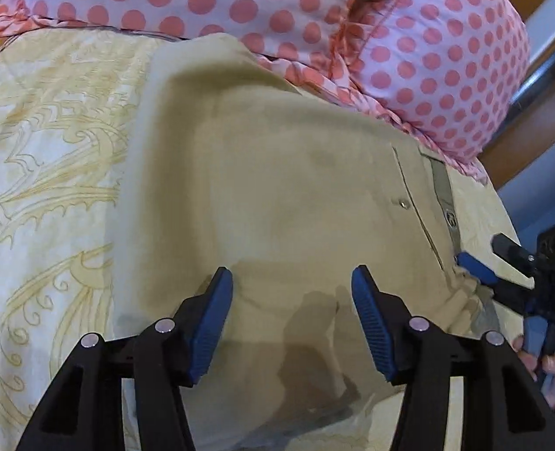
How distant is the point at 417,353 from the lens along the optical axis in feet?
0.21

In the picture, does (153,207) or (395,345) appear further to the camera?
(153,207)

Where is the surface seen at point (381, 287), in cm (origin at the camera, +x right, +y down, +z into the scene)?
(6.6, 4.1, 16.2)

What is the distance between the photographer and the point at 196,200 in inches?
4.92

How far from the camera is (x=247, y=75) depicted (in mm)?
169

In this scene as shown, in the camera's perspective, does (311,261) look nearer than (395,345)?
No

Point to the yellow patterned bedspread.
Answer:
(30,165)

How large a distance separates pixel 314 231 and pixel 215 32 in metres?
0.23

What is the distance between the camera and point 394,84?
0.32 meters

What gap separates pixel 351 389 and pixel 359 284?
2.81 inches

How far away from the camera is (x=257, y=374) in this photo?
0.11 metres

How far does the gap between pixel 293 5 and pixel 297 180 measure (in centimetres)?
21.4

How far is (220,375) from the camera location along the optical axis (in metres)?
0.10

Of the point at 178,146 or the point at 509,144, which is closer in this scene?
the point at 178,146

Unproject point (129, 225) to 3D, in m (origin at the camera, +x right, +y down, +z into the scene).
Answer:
(-0.060, 0.001, 0.098)

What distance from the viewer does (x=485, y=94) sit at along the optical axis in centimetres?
32.4

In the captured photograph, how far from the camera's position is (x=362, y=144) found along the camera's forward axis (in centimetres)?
22.2

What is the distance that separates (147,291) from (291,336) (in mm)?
70
